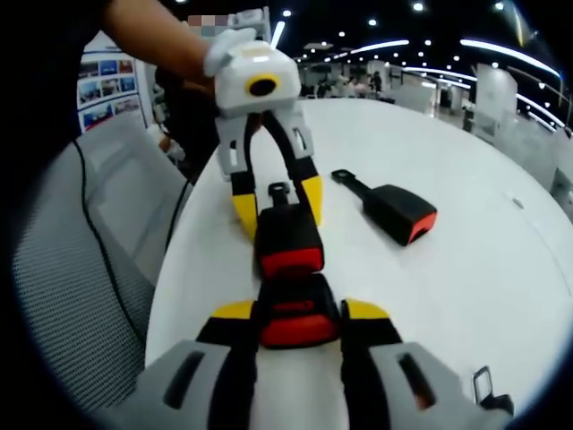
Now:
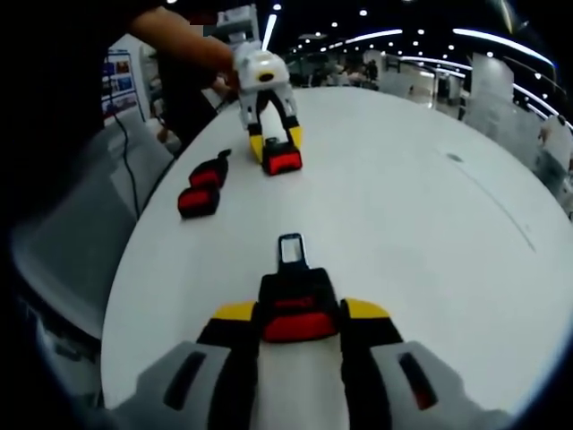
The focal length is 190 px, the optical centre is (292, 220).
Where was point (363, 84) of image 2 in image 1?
[368, 96]
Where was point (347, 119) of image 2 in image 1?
[406, 145]
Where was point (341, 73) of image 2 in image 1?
[346, 84]
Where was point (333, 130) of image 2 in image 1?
[406, 162]
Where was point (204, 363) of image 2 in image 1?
on the gripper
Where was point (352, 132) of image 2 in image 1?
[426, 166]
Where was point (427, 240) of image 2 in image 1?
out of view
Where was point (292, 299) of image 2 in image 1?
on the gripper
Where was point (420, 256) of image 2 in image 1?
out of view
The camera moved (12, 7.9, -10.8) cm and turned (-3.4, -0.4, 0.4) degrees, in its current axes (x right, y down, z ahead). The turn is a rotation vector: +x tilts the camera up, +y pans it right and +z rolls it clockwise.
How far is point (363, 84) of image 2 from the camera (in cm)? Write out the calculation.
Same point in image 1: (368, 96)
Lens distortion: too large to triangulate
Estimated depth ≈ 385.4 cm
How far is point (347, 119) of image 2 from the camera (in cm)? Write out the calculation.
Same point in image 1: (406, 145)
Lens distortion: too large to triangulate
Estimated depth ≈ 46.4 cm
